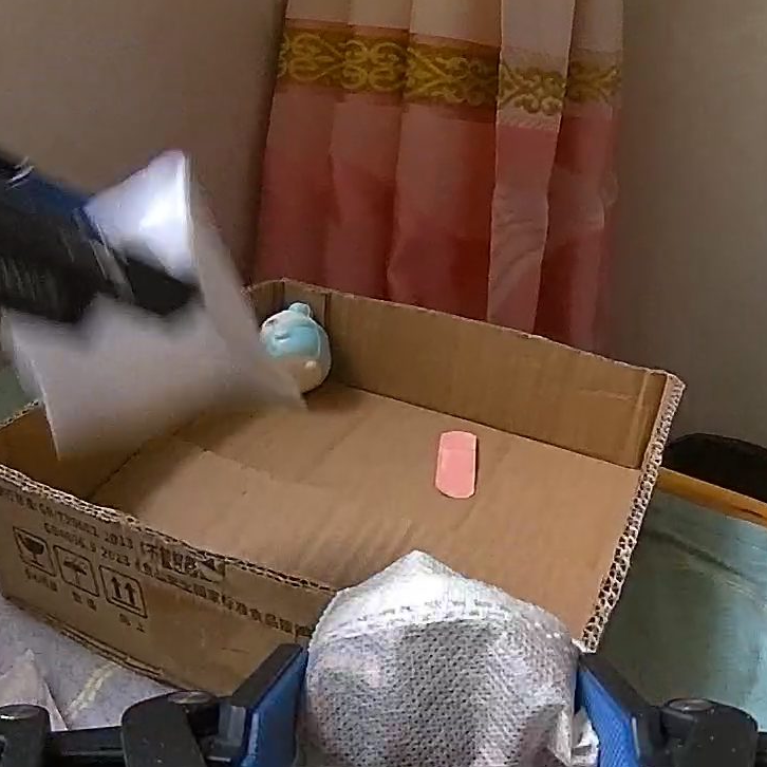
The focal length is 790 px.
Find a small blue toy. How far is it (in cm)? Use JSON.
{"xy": [296, 338], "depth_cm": 44.3}
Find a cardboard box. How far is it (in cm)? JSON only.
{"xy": [190, 553], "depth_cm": 24.9}
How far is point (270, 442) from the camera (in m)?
0.423
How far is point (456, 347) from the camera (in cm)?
45.5
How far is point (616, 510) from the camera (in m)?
0.413
